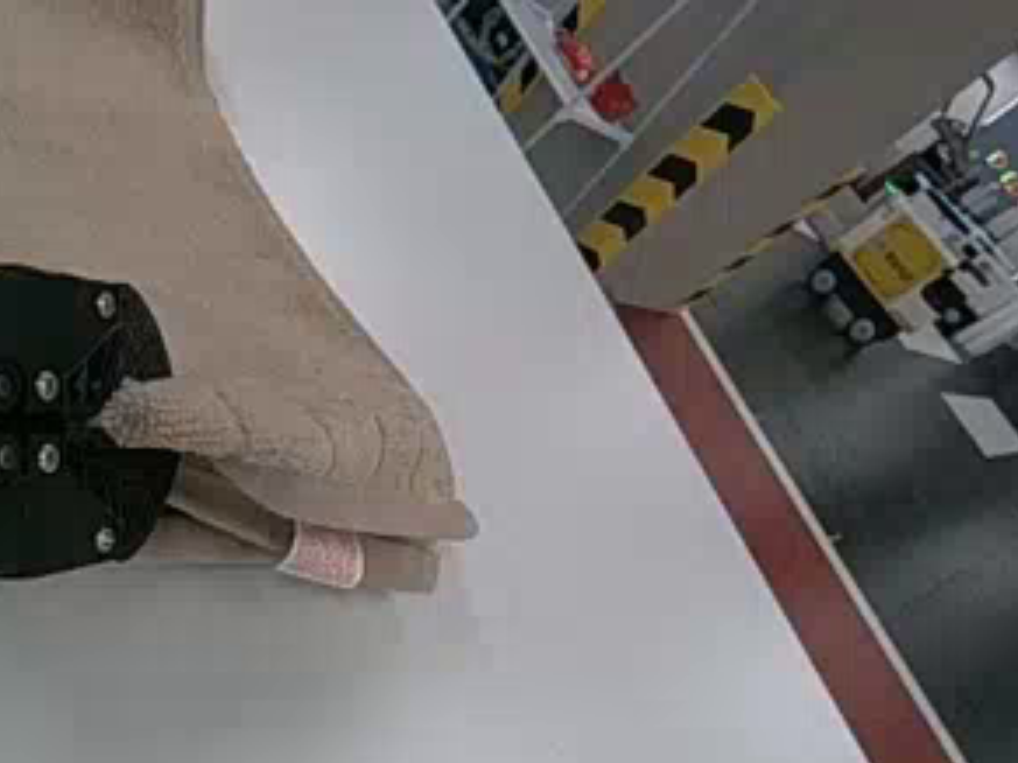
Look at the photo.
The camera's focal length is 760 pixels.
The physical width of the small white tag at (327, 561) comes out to 1.8 cm.
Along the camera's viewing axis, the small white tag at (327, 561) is 24.9 cm out.
